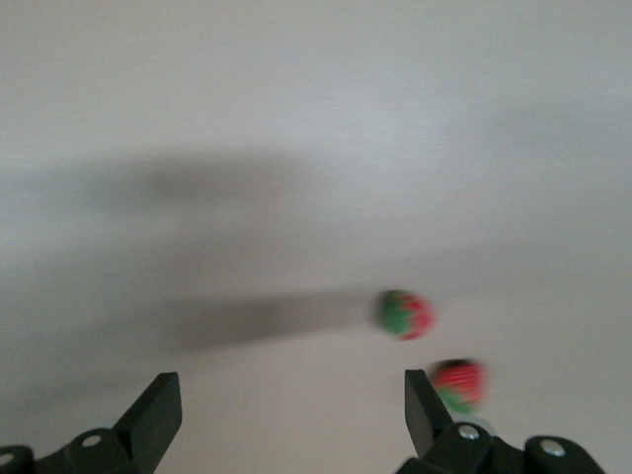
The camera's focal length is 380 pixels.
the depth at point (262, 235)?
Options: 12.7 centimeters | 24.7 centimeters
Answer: 24.7 centimeters
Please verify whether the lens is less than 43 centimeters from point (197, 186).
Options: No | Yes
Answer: Yes
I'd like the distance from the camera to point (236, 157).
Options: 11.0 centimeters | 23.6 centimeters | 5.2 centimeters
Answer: 23.6 centimeters
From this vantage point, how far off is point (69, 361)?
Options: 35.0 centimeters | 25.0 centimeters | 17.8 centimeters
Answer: 25.0 centimeters
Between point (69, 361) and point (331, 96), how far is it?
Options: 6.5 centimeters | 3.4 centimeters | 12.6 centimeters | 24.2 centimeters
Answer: 24.2 centimeters
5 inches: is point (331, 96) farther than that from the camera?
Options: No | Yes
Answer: Yes
